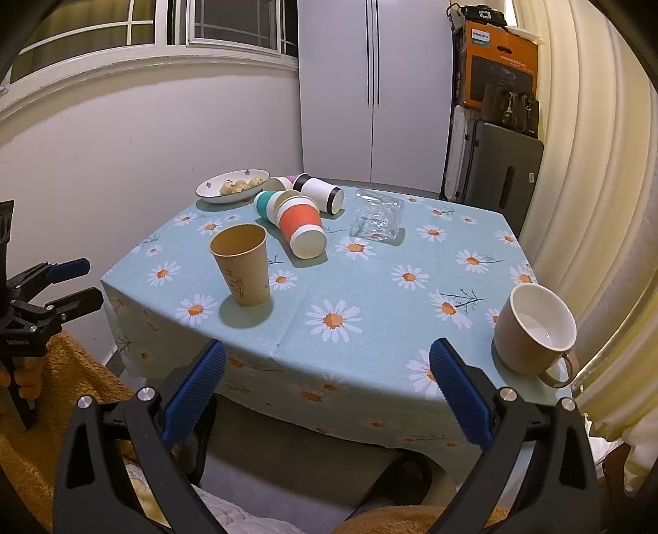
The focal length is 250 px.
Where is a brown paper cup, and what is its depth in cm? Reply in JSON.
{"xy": [244, 264], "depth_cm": 26.7}
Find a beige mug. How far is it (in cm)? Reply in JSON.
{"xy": [535, 329], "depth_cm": 23.4}
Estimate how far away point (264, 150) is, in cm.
128.1
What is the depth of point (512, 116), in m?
0.73
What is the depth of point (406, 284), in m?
0.34
